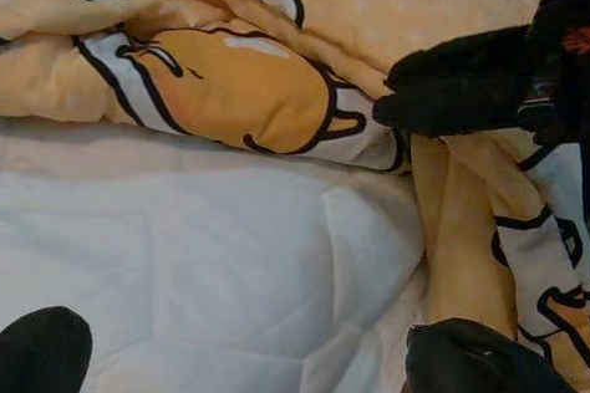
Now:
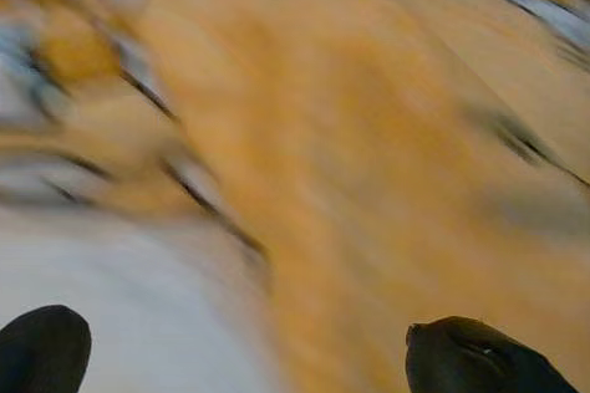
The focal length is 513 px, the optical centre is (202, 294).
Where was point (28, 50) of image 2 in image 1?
out of view
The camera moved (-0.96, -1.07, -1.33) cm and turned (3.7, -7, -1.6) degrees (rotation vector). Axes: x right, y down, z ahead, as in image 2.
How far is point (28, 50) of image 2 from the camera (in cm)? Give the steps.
Match in image 1: out of view, so can't triangulate
Estimated depth ≈ 33.7 cm
